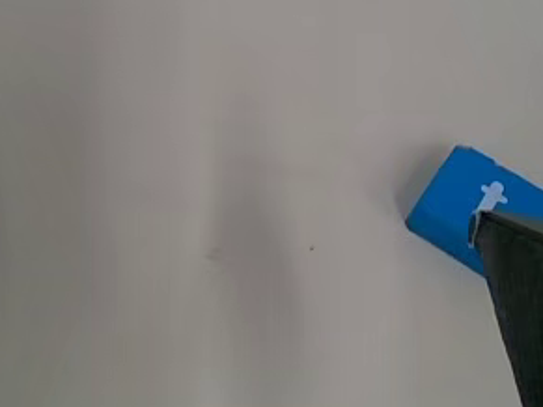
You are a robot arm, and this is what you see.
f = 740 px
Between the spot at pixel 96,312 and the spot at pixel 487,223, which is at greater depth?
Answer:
spot at pixel 96,312
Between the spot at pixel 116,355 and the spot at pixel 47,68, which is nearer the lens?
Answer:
spot at pixel 116,355
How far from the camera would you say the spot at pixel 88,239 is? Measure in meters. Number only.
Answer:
0.185
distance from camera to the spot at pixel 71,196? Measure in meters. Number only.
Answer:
0.191
